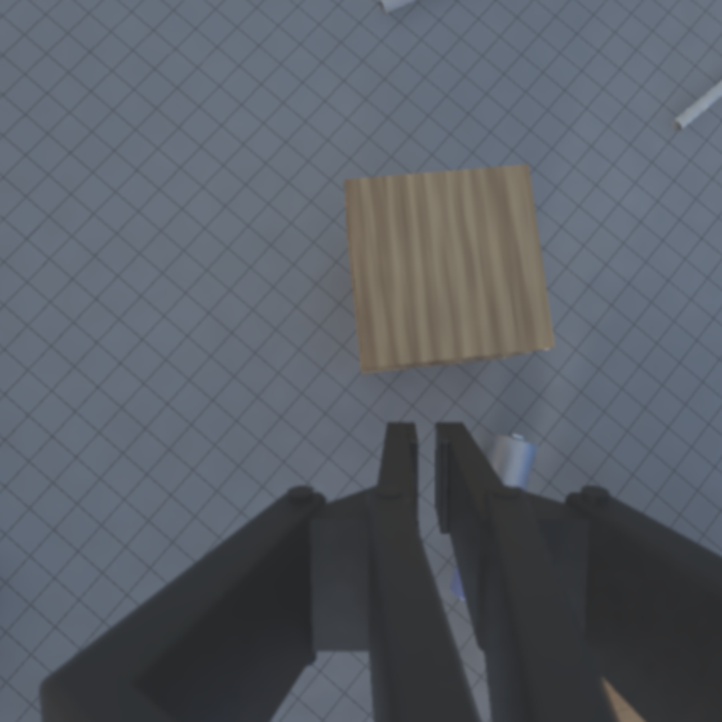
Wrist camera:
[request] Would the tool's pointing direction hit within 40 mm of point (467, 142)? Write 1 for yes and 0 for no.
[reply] 0
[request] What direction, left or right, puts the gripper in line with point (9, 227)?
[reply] Left.
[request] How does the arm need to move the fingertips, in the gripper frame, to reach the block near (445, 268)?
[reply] Right by 4 mm, up by 53 mm and back by 7 mm.
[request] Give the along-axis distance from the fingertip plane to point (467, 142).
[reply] Approx. 52 mm.
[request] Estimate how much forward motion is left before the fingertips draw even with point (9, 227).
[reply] Approx. 35 mm.
